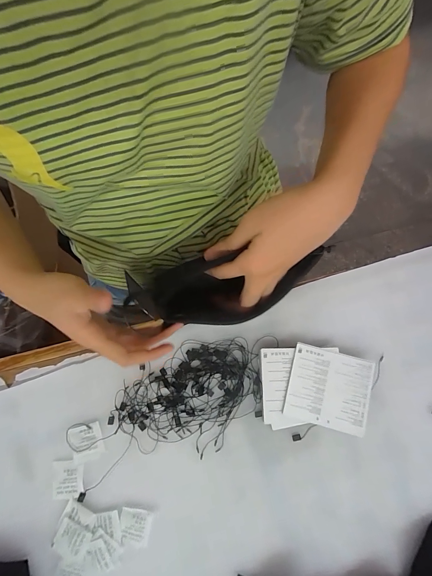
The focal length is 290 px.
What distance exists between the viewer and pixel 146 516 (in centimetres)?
35.6

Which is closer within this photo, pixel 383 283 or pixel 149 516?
pixel 149 516

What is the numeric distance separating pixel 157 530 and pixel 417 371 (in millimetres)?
386

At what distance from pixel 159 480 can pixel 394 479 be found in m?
0.289

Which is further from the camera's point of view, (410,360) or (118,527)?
(410,360)

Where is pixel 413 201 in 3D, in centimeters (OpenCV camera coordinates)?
(92.1, -40.4, 137.2)

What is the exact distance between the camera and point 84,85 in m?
0.196

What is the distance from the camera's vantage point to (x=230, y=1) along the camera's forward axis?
181 mm

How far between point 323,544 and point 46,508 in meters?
0.333

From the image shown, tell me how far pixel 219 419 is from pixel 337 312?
0.212 metres

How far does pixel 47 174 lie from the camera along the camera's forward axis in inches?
9.34

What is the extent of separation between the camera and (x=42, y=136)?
8.37 inches

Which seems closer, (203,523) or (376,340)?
(203,523)

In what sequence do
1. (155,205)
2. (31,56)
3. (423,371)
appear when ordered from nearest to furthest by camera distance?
(31,56)
(155,205)
(423,371)

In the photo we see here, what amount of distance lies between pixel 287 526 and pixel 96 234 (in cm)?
41.3

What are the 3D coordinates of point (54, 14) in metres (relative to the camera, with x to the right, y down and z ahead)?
(-0.094, -0.158, 0.171)

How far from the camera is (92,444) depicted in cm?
37.3

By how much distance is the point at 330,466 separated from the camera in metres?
0.364

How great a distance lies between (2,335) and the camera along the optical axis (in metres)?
0.578

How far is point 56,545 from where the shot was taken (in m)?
0.349

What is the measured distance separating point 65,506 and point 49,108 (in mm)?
426

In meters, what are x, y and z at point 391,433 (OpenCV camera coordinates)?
(0.223, 0.185, 0.376)

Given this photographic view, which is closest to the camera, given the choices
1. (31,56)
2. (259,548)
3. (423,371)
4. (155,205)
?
(31,56)
